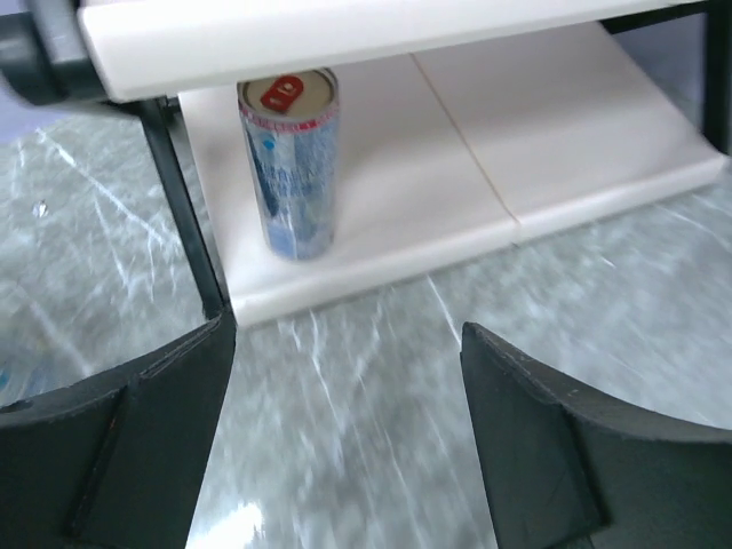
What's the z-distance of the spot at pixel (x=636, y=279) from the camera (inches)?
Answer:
14.7 in
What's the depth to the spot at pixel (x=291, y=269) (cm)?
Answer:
32.5 cm
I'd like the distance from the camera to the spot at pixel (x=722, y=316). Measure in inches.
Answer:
14.3 in
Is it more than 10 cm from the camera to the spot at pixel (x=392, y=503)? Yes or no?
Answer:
yes
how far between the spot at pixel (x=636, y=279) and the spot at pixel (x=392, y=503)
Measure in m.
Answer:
0.271 m
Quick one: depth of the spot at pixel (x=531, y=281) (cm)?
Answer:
36.6 cm
